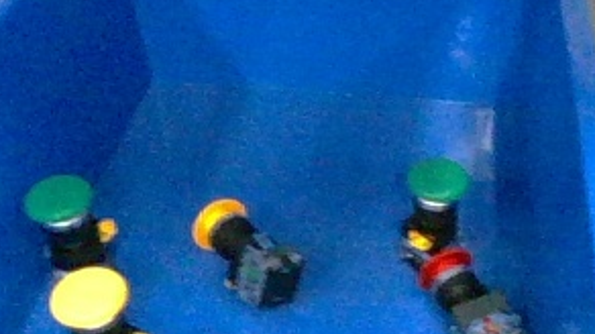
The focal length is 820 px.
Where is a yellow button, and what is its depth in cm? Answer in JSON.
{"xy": [90, 294], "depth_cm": 44.7}
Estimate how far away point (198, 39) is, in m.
0.705
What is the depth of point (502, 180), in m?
0.624
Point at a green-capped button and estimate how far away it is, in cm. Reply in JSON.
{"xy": [58, 200], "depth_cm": 49.2}
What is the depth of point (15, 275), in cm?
49.1
